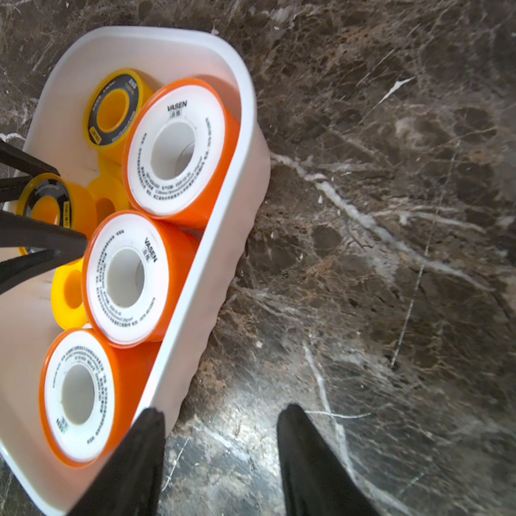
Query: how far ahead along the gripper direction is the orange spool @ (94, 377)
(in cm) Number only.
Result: 5.6
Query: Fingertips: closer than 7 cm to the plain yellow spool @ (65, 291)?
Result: nope
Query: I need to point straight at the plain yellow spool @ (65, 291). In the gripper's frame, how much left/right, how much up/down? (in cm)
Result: left by 12.2, then down by 3.6
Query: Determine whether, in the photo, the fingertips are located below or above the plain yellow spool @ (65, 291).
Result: below
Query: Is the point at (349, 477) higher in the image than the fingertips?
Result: nope
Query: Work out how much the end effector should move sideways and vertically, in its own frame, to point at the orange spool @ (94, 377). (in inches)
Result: left by 2.9, then down by 1.7
